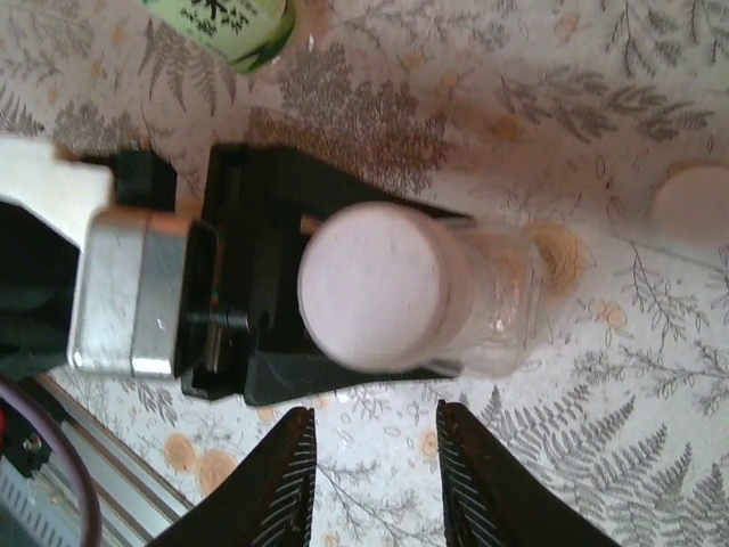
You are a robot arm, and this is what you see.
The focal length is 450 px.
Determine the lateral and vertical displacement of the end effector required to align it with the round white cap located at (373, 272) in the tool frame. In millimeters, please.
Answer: 1 millimeter to the left, 27 millimeters up.
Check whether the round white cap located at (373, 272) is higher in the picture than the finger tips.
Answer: Yes.
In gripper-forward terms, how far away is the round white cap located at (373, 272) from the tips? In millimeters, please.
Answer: About 19 millimeters.
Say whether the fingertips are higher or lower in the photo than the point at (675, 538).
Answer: The fingertips are higher in the photo.
